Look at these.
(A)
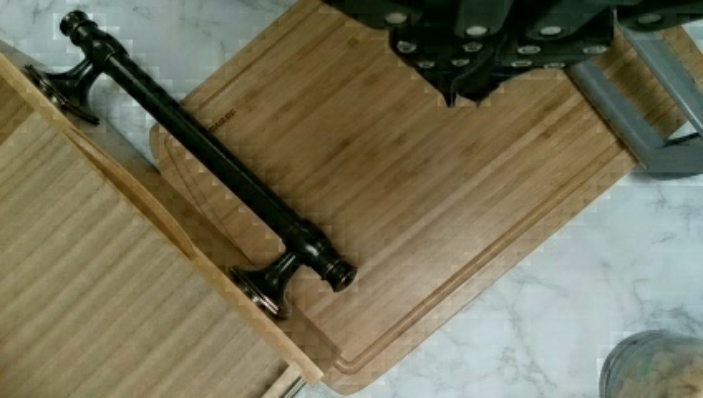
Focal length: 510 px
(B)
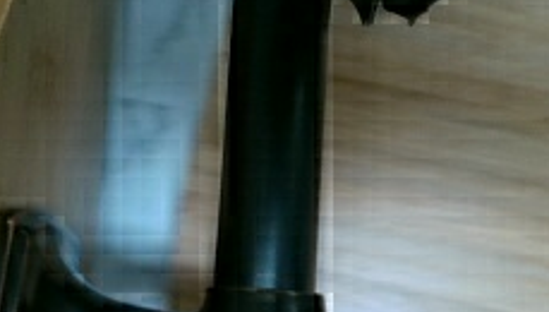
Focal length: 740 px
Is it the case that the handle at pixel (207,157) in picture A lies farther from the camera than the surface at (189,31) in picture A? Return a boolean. False
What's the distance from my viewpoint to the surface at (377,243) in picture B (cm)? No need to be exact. 22
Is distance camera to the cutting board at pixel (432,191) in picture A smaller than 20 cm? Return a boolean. False
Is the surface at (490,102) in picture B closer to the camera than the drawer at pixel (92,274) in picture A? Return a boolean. True
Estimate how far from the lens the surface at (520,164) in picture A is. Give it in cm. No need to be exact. 43
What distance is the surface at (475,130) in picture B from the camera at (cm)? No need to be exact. 22
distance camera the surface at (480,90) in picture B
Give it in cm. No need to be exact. 22
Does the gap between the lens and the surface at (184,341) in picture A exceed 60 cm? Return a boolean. False
